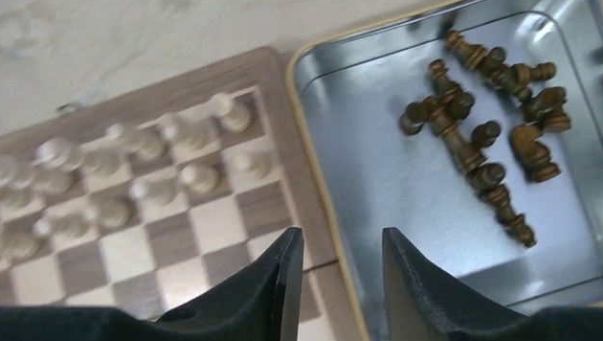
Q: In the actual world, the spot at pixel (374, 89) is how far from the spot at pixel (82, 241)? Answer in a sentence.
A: The direct distance between the spot at pixel (374, 89) and the spot at pixel (82, 241) works out to 0.213 metres.
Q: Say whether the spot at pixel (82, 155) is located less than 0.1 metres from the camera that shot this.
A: no
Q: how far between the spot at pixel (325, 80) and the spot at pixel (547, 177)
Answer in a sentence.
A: The distance of the spot at pixel (325, 80) from the spot at pixel (547, 177) is about 0.155 metres.
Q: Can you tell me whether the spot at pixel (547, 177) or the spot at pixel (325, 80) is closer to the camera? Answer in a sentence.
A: Between the spot at pixel (547, 177) and the spot at pixel (325, 80), the one closer to the camera is the spot at pixel (547, 177).
